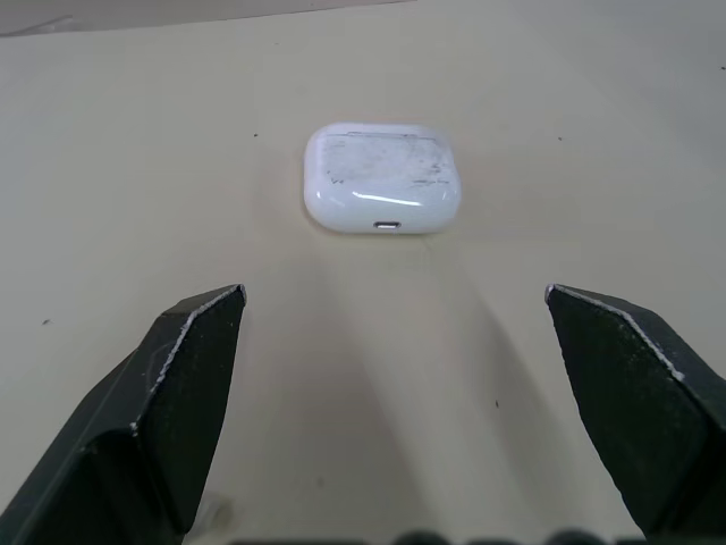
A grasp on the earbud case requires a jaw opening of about 0.05m.
